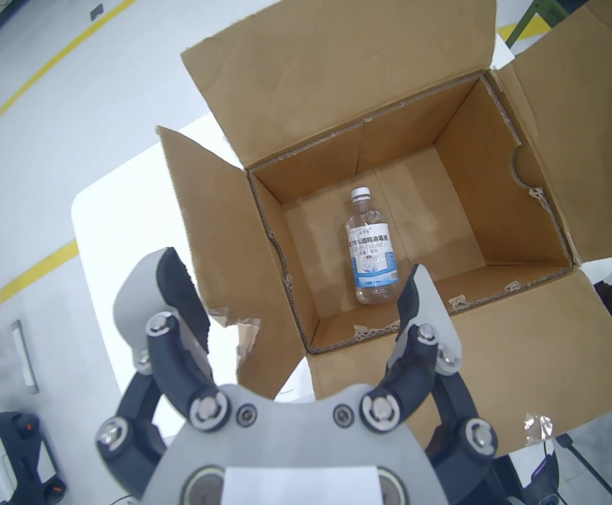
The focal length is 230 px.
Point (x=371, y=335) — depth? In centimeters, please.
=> About 25 cm.
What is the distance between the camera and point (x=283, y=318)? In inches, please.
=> It's roughly 9 in from the lens.
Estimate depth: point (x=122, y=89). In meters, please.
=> Approximately 1.26 m.
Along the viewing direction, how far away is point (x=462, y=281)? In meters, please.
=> Somewhere near 0.32 m.
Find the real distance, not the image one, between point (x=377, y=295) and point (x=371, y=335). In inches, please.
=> Roughly 4 in.
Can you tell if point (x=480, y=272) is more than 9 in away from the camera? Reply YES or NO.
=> YES.
